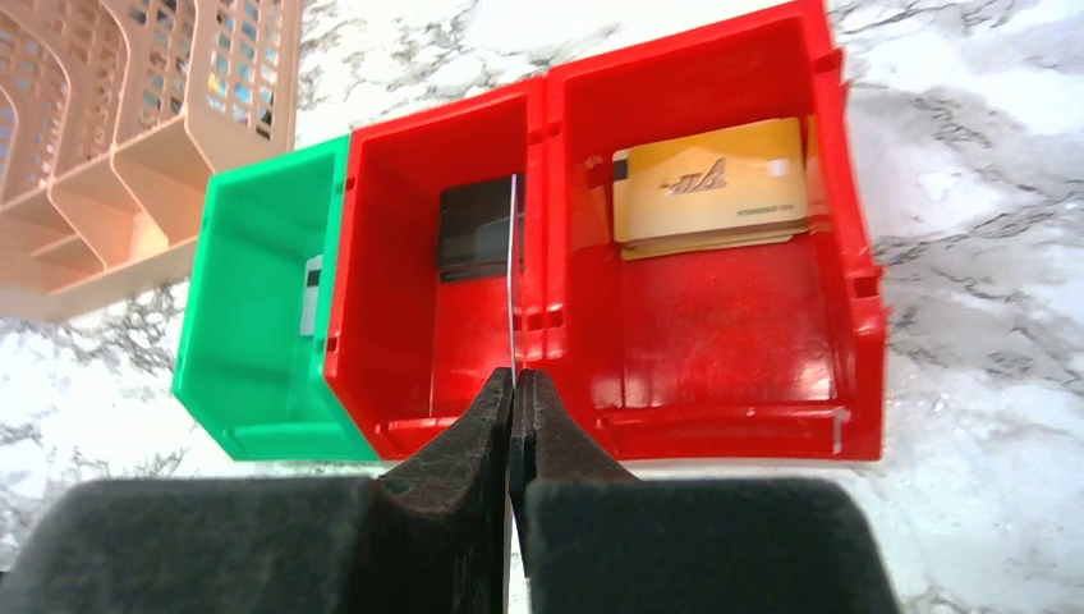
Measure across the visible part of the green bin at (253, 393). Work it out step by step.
Actual size ≈ 18.2 cm
Edge pixels: (252, 165), (278, 459)
Size in pixels = √((278 − 252)² + (459 − 165)²) = 295 px
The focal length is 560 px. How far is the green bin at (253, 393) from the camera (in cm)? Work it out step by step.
Distance from the camera = focal length × actual size ÷ size in pixels = 560 × 18.2 ÷ 295 = 34.5 cm
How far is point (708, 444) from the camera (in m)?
0.23
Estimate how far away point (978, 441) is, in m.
0.22
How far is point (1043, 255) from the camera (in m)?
0.23
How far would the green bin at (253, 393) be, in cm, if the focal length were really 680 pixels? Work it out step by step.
Distance from the camera = focal length × actual size ÷ size in pixels = 680 × 18.2 ÷ 295 = 42.0 cm
